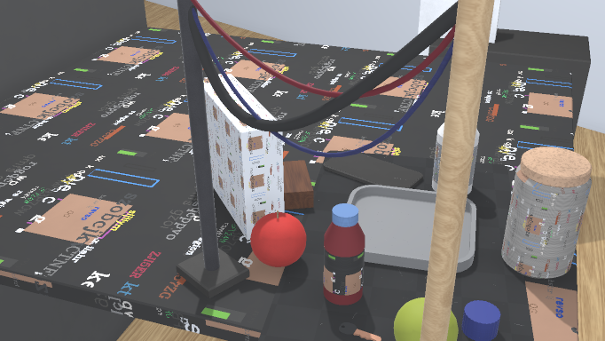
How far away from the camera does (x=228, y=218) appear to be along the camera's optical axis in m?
0.944

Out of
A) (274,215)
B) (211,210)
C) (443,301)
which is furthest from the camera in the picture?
(274,215)

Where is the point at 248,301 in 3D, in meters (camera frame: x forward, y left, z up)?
(0.783, 0.065, -0.158)

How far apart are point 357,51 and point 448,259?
1.164 m

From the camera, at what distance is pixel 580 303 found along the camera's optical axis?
2024mm

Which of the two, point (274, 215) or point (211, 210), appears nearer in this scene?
point (211, 210)

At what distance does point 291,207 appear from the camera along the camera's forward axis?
0.963 metres

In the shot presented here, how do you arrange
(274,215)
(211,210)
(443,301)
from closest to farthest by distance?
(443,301)
(211,210)
(274,215)

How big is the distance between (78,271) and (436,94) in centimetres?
81.9

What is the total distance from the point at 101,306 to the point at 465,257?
46.4 cm

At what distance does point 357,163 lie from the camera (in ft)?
3.514

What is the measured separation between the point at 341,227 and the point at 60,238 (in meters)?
0.417

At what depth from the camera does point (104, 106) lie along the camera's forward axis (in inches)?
51.70

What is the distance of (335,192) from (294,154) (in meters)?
0.146

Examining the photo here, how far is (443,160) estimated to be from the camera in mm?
465

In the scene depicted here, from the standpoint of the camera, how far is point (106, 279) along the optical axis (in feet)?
2.700

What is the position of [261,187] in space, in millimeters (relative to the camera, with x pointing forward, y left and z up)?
(866, 55, -23)

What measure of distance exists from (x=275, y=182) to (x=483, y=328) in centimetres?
32.6

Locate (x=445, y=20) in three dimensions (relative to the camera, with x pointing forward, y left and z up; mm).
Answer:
(430, -94, 98)

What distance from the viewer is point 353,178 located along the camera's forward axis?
3.406 ft

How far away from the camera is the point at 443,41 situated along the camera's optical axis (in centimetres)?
44.0
